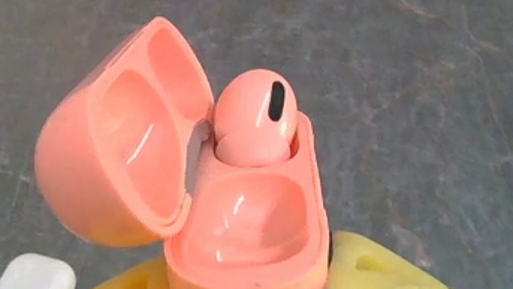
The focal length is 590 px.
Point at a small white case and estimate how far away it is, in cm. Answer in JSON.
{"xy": [36, 283], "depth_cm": 34.6}
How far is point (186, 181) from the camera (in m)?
0.084
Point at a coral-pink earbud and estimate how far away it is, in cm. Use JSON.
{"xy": [255, 111], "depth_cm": 10.0}
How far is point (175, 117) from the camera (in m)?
0.094
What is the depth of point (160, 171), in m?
0.082
